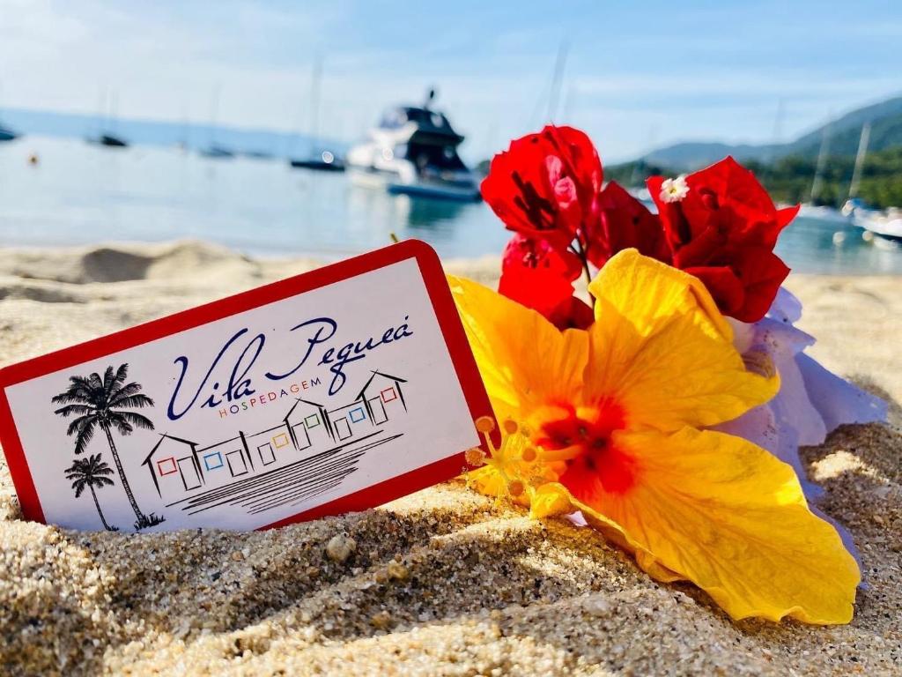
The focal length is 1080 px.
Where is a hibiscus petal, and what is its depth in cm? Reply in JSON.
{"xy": [729, 528], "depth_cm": 21.3}
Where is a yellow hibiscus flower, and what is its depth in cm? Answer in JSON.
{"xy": [655, 442], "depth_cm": 22.0}
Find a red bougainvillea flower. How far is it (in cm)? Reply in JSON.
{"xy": [725, 234], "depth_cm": 22.2}
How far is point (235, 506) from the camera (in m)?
0.22
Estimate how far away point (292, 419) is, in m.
0.22
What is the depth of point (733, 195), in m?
0.22
